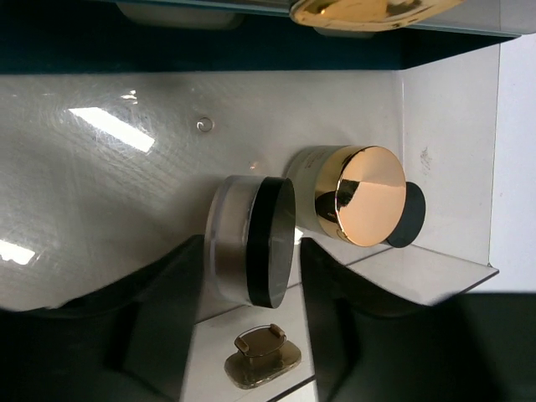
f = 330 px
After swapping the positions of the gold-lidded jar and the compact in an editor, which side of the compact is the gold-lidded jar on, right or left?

left

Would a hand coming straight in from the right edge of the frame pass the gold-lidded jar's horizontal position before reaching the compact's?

yes

